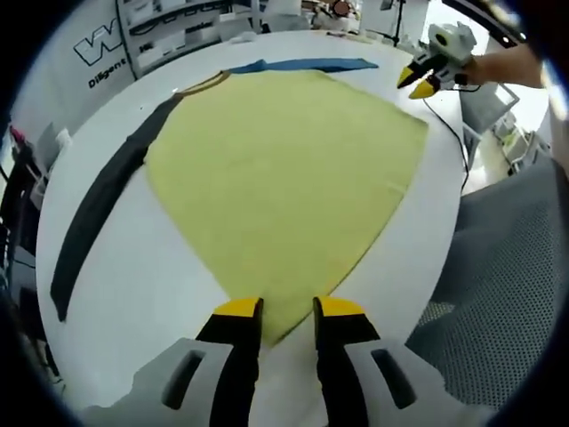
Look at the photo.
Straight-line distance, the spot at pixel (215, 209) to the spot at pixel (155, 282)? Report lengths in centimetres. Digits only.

8.7

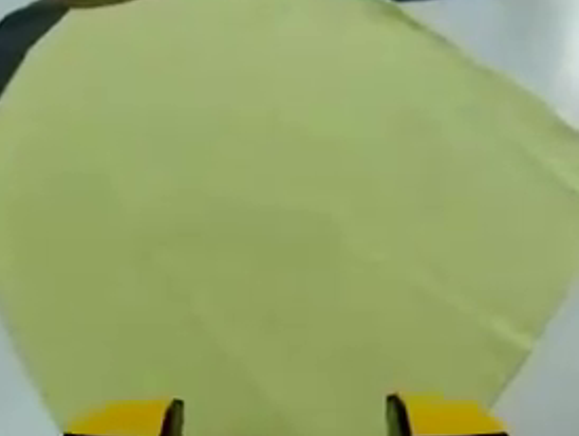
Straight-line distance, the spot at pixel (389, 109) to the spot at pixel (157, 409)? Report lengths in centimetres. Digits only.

23.5

